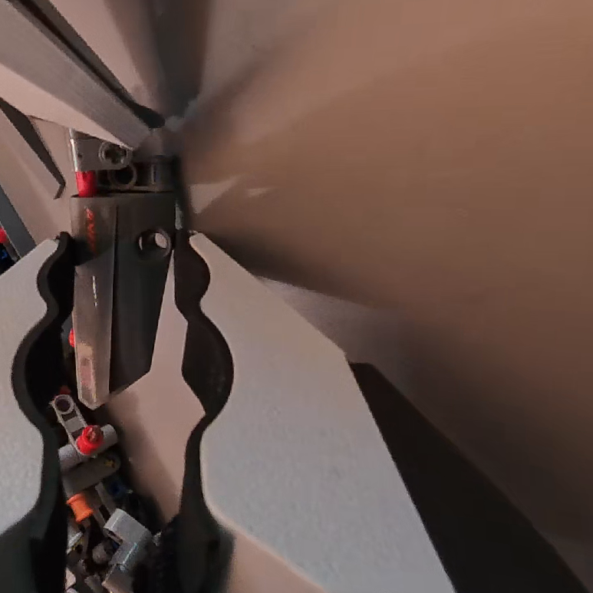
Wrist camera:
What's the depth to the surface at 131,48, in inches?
approx. 5.6 in
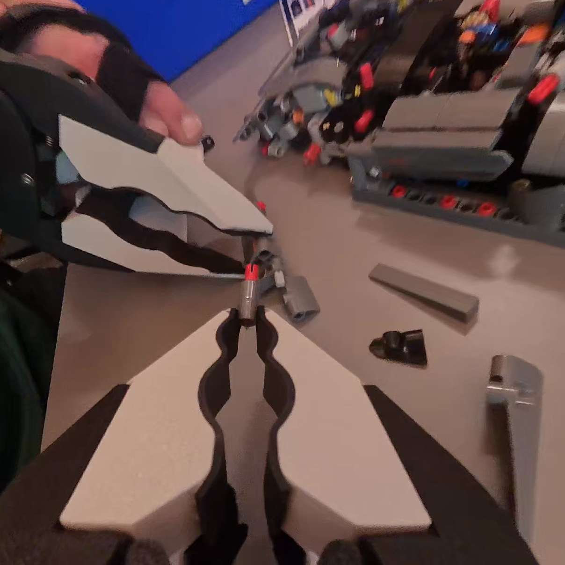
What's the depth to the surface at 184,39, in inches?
approx. 14.8 in
